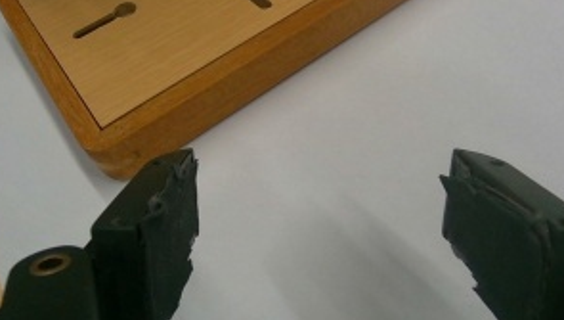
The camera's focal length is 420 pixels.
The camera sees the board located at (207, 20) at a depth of 164 mm.
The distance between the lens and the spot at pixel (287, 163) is 150 mm.
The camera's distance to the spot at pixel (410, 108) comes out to 156 mm.
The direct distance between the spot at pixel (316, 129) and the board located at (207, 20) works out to 61 mm.
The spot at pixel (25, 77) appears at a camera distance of 190 mm.
